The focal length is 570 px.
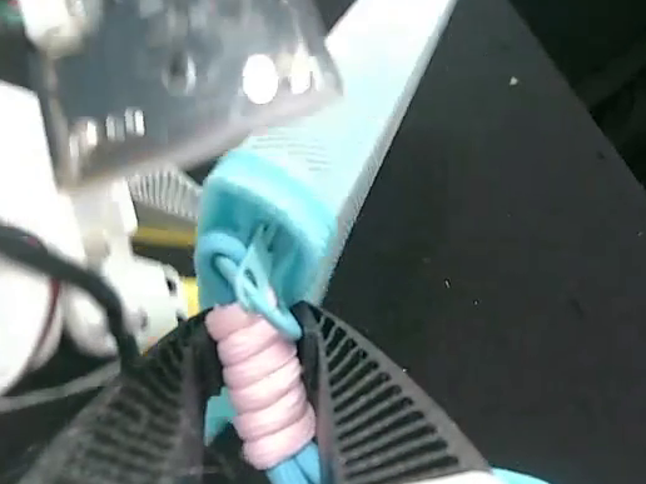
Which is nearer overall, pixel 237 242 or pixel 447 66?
pixel 237 242

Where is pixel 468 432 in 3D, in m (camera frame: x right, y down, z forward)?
(0.071, 0.092, 0.279)

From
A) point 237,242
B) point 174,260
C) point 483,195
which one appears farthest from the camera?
point 483,195

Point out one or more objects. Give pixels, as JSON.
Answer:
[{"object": "blue cord", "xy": [246, 284]}]

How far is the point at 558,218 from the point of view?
363 millimetres

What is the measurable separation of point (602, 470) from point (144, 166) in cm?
30.2

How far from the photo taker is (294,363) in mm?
124

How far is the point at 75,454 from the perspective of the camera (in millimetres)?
84

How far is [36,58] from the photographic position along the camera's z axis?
86 mm

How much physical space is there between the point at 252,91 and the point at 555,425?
0.28 metres

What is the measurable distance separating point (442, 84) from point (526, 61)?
3.36 inches

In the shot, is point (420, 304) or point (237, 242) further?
point (420, 304)

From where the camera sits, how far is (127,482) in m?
0.08

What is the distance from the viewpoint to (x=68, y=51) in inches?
3.34

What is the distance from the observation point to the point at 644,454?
1.019 feet

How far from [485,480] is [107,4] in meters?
0.09

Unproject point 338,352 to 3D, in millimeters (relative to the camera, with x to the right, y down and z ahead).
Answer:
(3, 22, 113)

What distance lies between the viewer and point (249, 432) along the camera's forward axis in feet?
0.40
